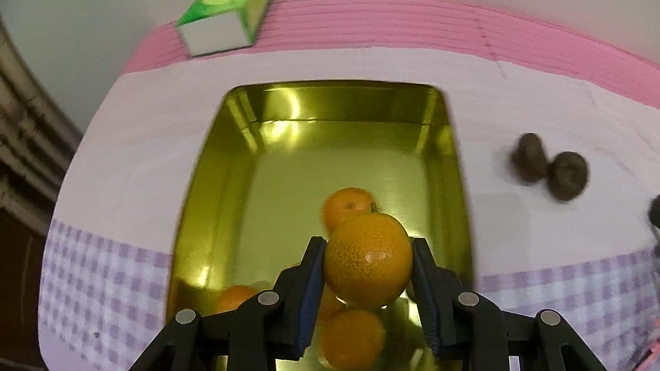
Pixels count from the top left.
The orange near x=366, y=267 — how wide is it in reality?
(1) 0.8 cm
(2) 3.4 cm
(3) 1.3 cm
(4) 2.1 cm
(2) 3.4 cm
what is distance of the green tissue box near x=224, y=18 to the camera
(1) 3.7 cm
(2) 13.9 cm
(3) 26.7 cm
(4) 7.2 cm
(3) 26.7 cm
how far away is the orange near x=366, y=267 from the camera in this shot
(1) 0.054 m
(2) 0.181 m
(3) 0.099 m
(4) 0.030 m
(3) 0.099 m
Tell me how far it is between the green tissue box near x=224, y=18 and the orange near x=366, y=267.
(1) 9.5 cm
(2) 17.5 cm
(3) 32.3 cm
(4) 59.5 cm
(3) 32.3 cm
